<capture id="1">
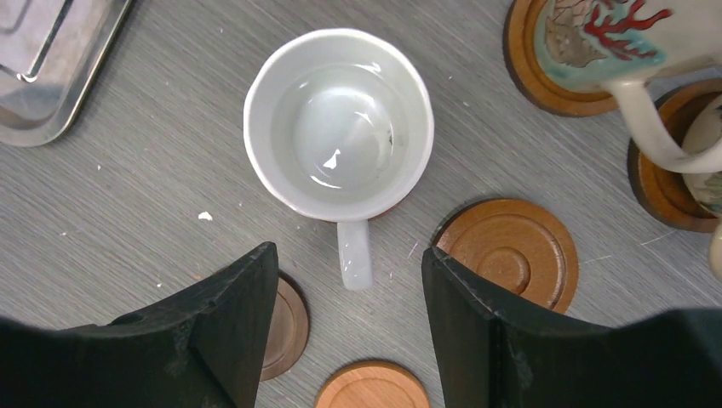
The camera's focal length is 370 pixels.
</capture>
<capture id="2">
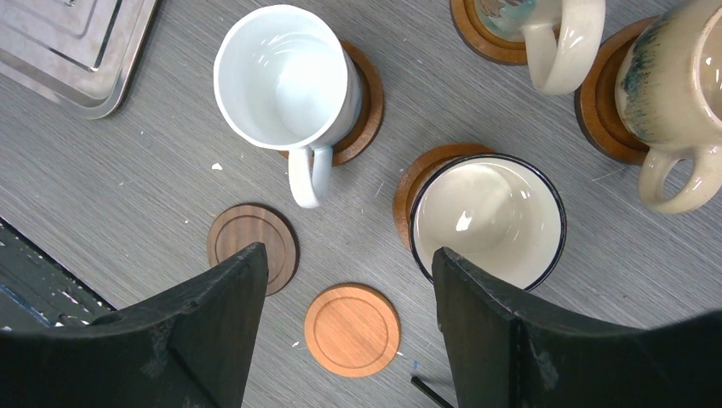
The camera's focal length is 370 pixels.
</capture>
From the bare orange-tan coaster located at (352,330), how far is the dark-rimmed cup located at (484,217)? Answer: 156 millimeters
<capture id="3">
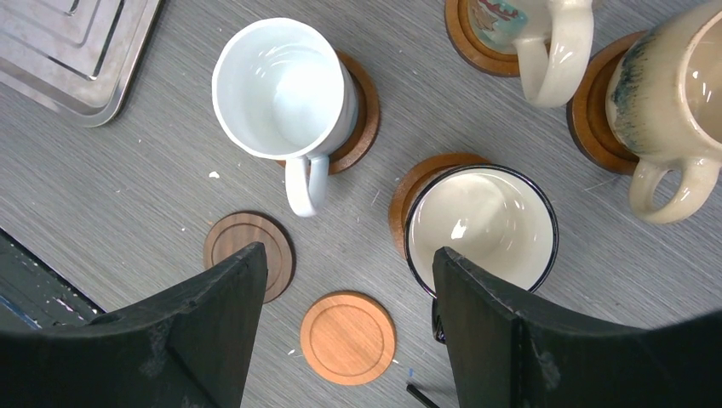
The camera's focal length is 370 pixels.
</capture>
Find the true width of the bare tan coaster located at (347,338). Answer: 91 millimeters
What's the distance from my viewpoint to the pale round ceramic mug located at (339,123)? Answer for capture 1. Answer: 257 millimeters
